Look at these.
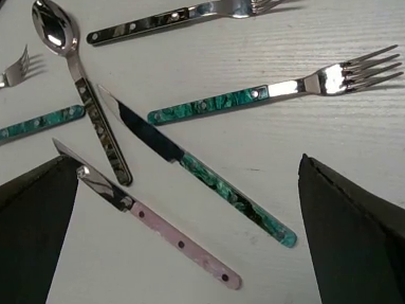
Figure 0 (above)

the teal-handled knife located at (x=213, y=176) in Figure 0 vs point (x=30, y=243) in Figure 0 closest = Point (x=30, y=243) in Figure 0
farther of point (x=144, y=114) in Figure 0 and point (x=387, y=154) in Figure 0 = Point (x=144, y=114) in Figure 0
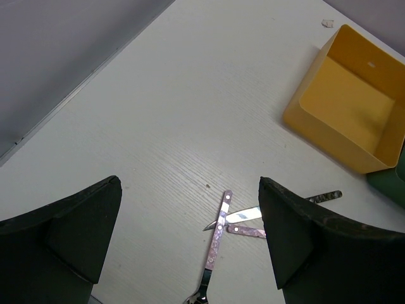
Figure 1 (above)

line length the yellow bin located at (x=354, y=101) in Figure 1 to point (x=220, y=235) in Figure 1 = 14.4 inches
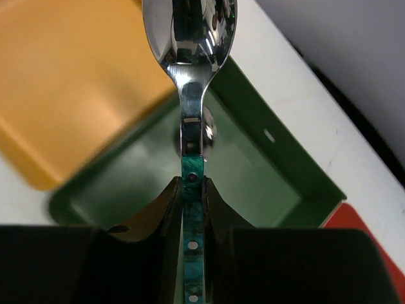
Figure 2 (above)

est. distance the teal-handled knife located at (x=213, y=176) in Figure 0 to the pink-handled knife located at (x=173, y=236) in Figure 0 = 2.6 inches
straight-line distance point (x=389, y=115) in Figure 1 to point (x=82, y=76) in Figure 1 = 22.3 inches
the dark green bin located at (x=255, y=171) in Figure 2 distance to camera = 11.5 inches
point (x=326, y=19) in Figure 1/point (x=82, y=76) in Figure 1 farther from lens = Point (x=326, y=19) in Figure 1
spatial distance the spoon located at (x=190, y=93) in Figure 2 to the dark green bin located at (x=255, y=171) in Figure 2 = 7.4 inches
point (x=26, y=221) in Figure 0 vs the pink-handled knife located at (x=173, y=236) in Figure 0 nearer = Point (x=26, y=221) in Figure 0
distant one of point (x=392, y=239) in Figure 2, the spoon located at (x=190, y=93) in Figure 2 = Point (x=392, y=239) in Figure 2
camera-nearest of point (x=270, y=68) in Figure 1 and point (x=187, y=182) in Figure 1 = Point (x=187, y=182) in Figure 1
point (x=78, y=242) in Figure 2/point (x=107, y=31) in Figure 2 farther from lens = Point (x=107, y=31) in Figure 2
